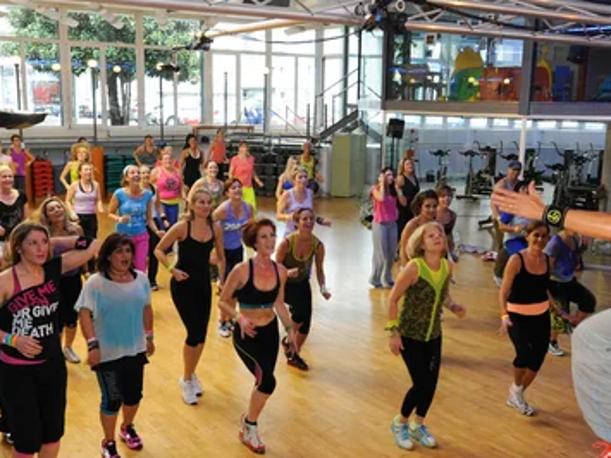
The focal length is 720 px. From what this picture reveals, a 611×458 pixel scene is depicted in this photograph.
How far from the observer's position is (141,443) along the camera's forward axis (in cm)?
436

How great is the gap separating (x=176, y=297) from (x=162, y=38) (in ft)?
51.4

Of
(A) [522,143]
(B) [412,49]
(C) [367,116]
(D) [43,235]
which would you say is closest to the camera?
(D) [43,235]

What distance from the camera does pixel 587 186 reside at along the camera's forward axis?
500 inches

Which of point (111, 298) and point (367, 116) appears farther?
point (367, 116)

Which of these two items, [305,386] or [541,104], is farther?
[541,104]

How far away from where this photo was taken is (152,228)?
22.4 ft

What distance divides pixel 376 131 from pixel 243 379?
43.8 feet

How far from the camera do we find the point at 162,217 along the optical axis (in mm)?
7537

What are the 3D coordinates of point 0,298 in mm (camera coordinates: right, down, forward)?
(-1384, 318, 3284)

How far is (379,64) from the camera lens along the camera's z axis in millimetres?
17997

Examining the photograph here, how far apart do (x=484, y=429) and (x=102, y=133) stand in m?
15.2

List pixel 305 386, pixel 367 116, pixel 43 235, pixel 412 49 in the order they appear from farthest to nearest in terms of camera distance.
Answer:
pixel 367 116 → pixel 412 49 → pixel 305 386 → pixel 43 235

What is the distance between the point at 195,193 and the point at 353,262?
4910mm

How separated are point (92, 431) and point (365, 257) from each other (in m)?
6.17

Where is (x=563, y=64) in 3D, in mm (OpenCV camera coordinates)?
(4701, -2989, 13112)

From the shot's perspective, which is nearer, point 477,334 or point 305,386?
point 305,386

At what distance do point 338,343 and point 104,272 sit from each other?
10.2 ft

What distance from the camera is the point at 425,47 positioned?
15.1 meters

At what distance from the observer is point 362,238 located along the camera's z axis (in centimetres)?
1170

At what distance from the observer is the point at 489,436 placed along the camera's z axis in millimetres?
4611

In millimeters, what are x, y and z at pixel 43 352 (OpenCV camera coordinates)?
(-1194, 562, 3289)

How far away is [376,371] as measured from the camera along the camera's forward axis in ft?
18.9
